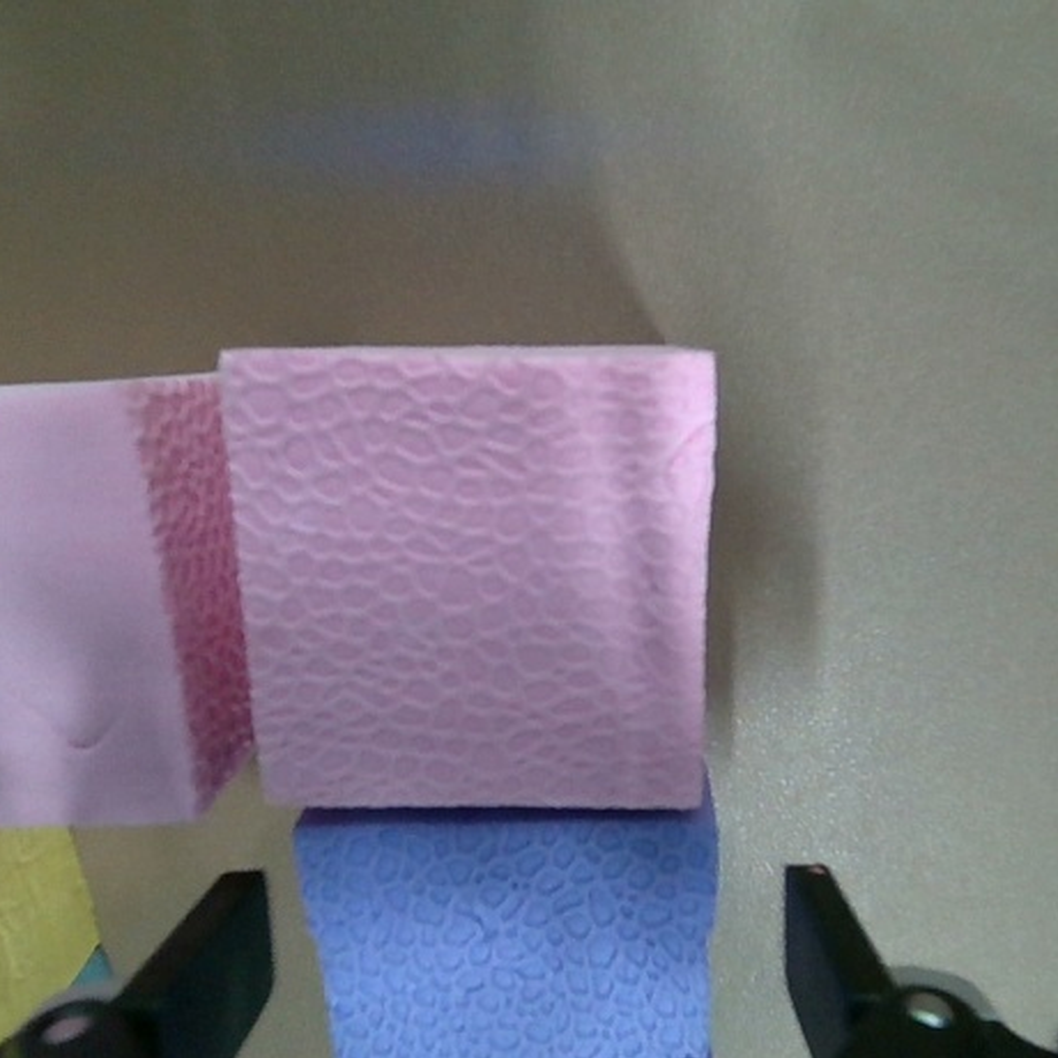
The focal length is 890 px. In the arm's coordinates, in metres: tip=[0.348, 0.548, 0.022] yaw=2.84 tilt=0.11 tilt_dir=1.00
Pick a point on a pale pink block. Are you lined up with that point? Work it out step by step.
Pale pink block: at (472, 527)
Going straight down, the gripper lands at: (528, 879)
Error right in the image ≈ -0.001 m
Error up in the image ≈ 0.074 m
Image right, in the arm's axes = (cos(yaw), sin(yaw)) = (cos(2.84), sin(2.84)) = (-0.955, 0.297)
Image up, in the arm's axes = (-sin(yaw), cos(yaw)) = (-0.297, -0.955)
Move = error right * image right + error up * image up = -0.001 * (-0.955, 0.297) + 0.074 * (-0.297, -0.955) = (-0.021, -0.071) m
Target = tip + move = (0.348, 0.548) + (-0.021, -0.071) = (0.327, 0.477) m
Distance to move = sqrt((-0.021)^2 + (-0.071)^2) = 0.074 m
Lined up (within 0.02 m)? 0.074 >= 0.02, so no
